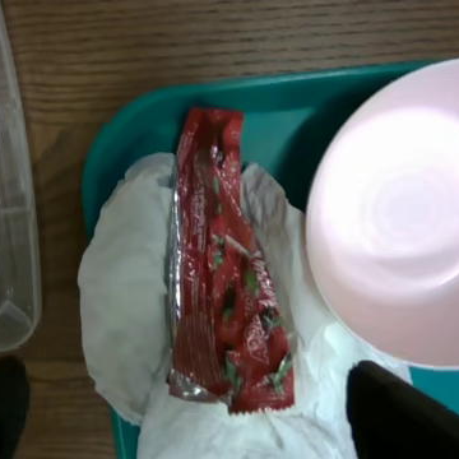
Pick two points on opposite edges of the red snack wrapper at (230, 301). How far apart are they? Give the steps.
True size ≈ 13.5 cm
Endpoints: (230, 110), (230, 411)
Size in pixels = 411 - 110 = 301 px
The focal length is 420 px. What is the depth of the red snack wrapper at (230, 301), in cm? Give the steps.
Depth = focal length × true size / size in pixels = 420 × 13.5 / 301 = 18.8 cm
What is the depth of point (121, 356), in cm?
19.7
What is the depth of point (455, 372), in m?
0.220
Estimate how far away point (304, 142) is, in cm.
19.7
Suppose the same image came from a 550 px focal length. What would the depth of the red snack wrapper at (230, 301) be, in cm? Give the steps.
Depth = focal length × true size / size in pixels = 550 × 13.5 / 301 = 24.7 cm
